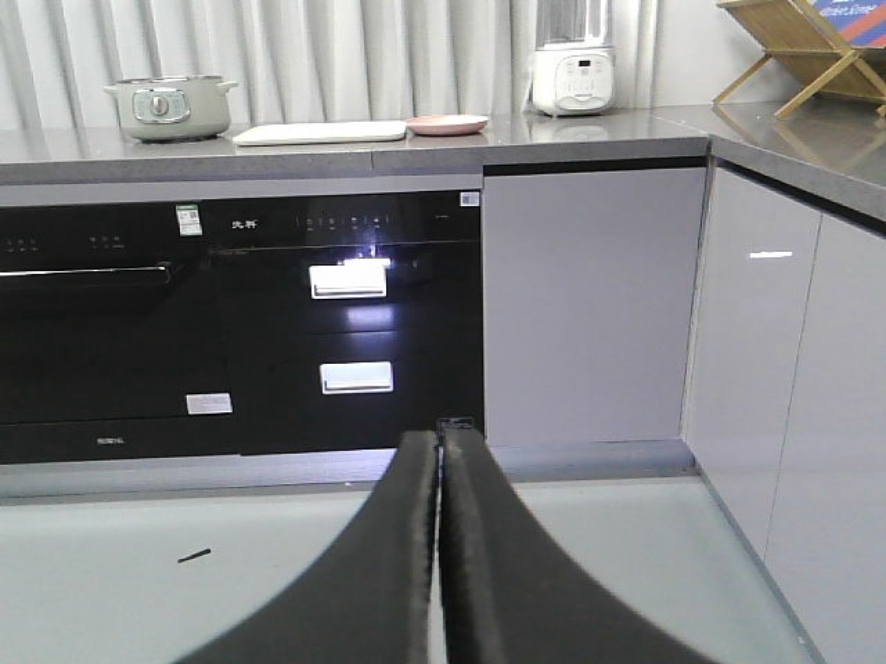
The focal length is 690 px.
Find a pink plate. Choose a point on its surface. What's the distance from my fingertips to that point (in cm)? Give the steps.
Where the fingertips would meet: at (442, 481), depth ≈ 12.0 cm
Pink plate: at (429, 125), depth ≈ 158.6 cm
Forward = object depth − fingertip depth = 158.6 − 12.0 = 146.6 cm
Right of the fingertips ≈ -2.7 cm
Down from the fingertips ≈ -45.9 cm
Straight-line distance = √(forward² + right² + down²) = √(146.6² + (-2.7)² + (-45.9)²) = 153.6 cm
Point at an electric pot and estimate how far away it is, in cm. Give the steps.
Location: (164, 107)
Edge pixels: (170, 76), (173, 139)
Span in pixels = √((173 − 170)² + (139 − 76)²) = 63 px
Physical span ≈ 13.7 cm
Distance from the camera = focal length × physical span ÷ span in pixels = 690 × 13.7 ÷ 63 = 150.0 cm
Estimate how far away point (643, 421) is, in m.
1.643
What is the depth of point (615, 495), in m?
1.624
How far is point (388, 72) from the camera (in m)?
1.951
